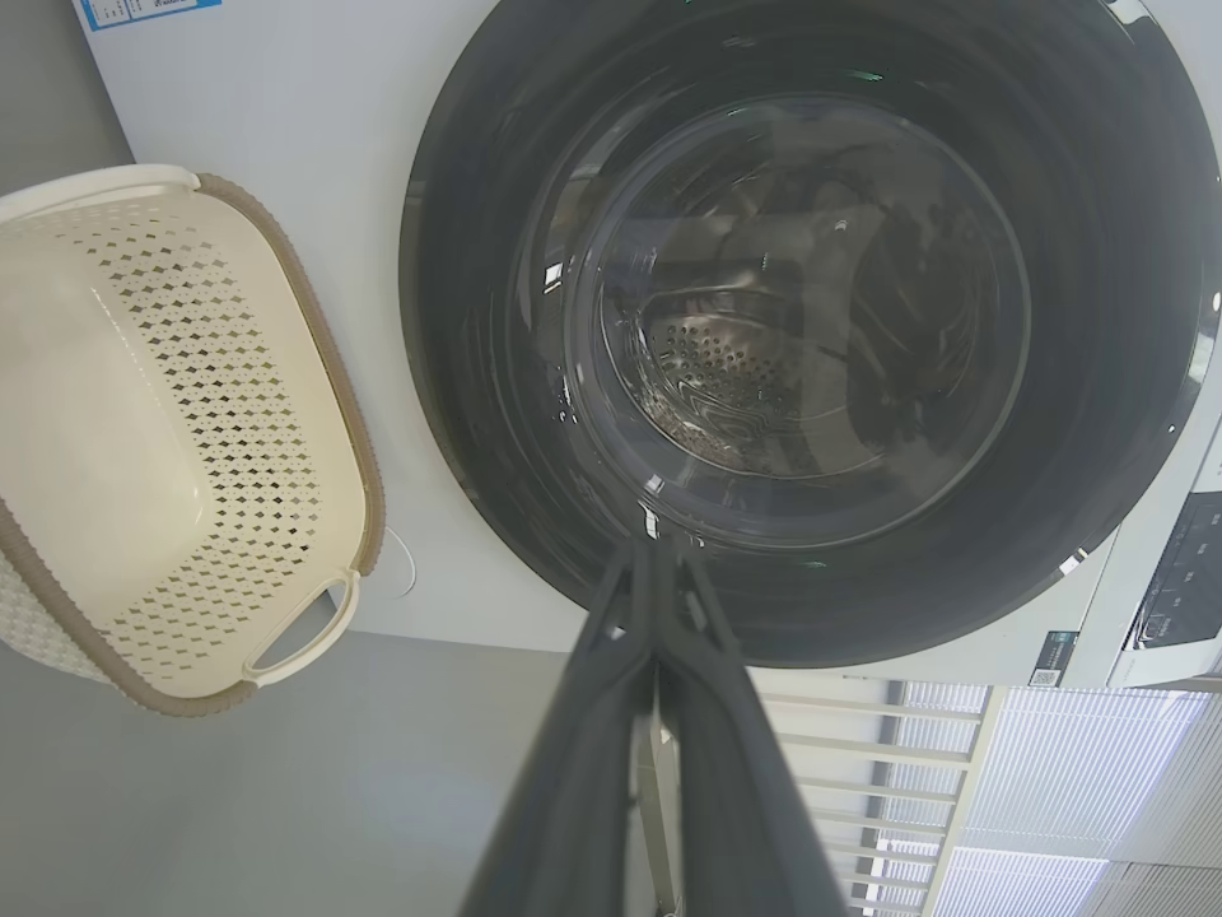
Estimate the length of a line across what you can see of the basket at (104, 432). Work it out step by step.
Physical size ≈ 27.2 cm
Edge pixels: (7, 197), (218, 708)
Size in the image = √((218 - 7)² + (708 - 197)²) = 553 px
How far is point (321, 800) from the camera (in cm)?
60.6
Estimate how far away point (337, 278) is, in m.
0.41
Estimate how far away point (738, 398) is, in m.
0.42
